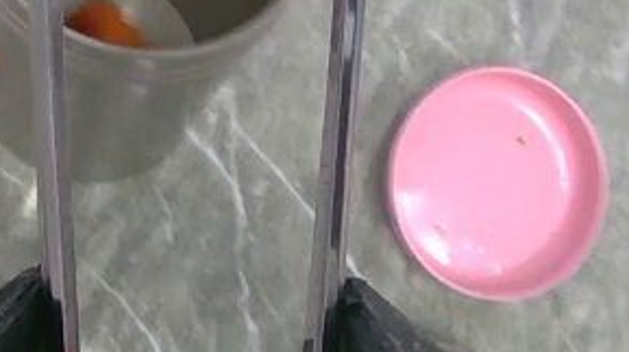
How wide is the pink round lid from the gripper's point of view?
Answer:
Approximately 10.8 cm
Tell me how far into the scene the pink round lid sits, measured from the camera.
Answer:
Approximately 43.3 cm
